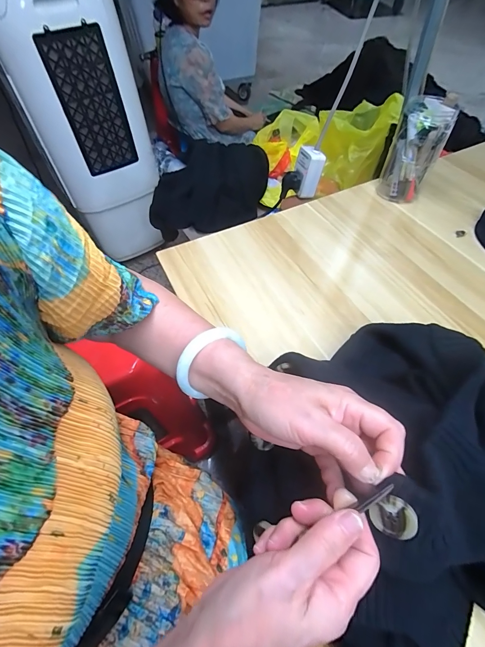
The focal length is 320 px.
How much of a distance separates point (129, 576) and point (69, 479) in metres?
0.179

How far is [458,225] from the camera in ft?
1.847

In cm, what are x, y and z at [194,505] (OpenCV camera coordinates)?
(-6.3, 24.1, 42.0)

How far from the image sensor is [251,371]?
0.792 ft

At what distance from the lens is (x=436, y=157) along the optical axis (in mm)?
543

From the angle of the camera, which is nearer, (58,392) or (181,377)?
(58,392)

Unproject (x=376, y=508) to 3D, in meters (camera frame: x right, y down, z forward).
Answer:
(0.083, 0.115, 0.197)

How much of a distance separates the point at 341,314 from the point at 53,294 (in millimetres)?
372

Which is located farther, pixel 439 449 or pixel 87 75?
pixel 87 75

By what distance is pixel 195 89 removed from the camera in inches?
50.13

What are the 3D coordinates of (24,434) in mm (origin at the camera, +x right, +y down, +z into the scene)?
(-124, 63, 181)

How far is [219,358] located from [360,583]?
16.6cm

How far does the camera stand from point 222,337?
10.91 inches

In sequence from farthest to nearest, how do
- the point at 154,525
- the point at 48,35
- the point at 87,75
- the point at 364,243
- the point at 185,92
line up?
the point at 185,92 → the point at 87,75 → the point at 48,35 → the point at 364,243 → the point at 154,525

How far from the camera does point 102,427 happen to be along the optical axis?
0.233m

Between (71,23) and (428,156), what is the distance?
0.981 m

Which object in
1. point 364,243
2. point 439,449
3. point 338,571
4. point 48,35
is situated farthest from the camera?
point 48,35

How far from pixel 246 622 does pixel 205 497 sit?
0.986 ft

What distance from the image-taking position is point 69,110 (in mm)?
966

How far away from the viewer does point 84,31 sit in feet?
2.875

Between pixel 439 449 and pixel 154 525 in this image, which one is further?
pixel 154 525

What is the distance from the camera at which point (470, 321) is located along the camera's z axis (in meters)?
0.451

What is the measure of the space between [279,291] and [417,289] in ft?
0.692
